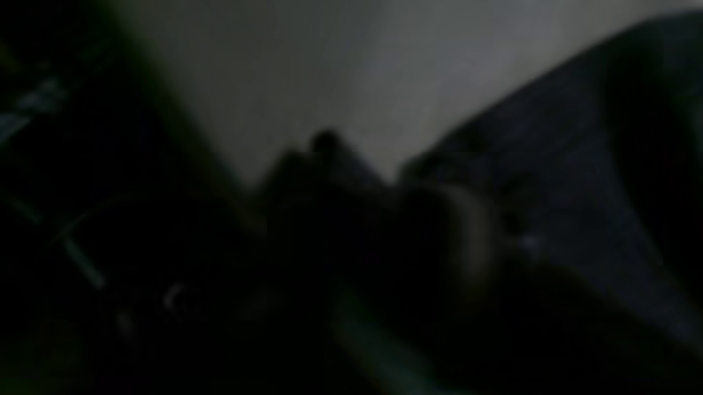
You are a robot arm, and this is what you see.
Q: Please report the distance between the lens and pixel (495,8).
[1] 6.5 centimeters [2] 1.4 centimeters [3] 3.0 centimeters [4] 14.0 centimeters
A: [4] 14.0 centimeters
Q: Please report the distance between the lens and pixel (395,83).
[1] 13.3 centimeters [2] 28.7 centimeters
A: [1] 13.3 centimeters
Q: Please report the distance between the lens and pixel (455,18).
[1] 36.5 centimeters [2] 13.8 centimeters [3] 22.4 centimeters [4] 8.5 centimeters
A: [2] 13.8 centimeters
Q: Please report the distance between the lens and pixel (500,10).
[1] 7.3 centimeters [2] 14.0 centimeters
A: [2] 14.0 centimeters
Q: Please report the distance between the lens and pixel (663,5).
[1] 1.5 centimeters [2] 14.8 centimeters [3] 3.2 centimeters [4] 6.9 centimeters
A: [2] 14.8 centimeters
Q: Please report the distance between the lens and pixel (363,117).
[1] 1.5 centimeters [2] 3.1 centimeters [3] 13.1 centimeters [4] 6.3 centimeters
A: [3] 13.1 centimeters
